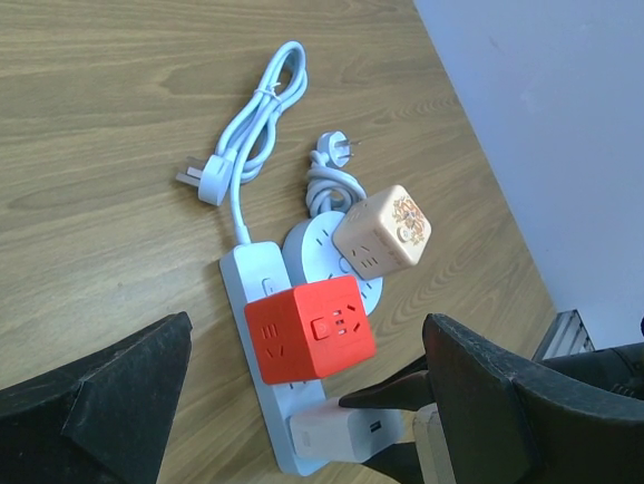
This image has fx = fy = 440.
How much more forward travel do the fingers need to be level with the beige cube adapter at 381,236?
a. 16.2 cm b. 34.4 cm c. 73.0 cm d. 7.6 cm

a

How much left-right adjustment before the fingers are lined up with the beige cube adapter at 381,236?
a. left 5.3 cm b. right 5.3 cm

b

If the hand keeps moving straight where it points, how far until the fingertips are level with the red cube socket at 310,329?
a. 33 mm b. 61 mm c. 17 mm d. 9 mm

b

